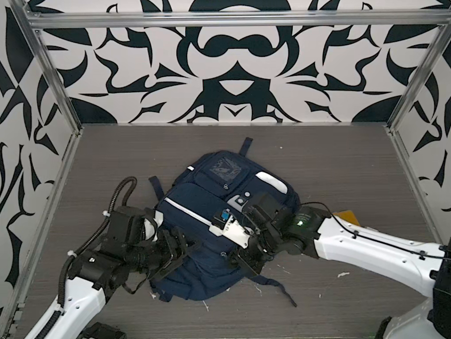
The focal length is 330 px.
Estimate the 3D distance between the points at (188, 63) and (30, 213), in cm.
67.4
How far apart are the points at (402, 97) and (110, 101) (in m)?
1.048
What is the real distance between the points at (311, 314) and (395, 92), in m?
0.823
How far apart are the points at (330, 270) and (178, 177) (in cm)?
51.0
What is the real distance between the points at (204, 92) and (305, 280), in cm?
69.1
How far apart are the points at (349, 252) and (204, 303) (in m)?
0.449
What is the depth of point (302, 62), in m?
1.104
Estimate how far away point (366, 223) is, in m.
0.976
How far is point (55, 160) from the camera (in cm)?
116.6
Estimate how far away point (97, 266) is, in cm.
56.1
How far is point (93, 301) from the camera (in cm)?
52.4
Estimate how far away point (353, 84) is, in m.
1.167
